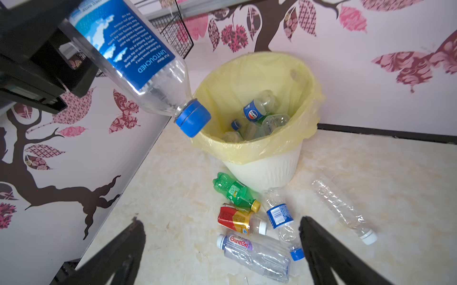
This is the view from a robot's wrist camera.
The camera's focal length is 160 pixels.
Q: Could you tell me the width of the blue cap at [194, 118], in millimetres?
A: Approximately 29 millimetres.
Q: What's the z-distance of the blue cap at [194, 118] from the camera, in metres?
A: It's about 0.144 metres away.
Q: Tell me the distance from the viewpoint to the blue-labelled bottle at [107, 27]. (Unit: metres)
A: 0.120 metres or so.
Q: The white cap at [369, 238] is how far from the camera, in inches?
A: Its depth is about 13.9 inches.
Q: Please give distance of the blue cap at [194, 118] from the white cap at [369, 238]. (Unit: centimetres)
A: Roughly 46.7 centimetres.
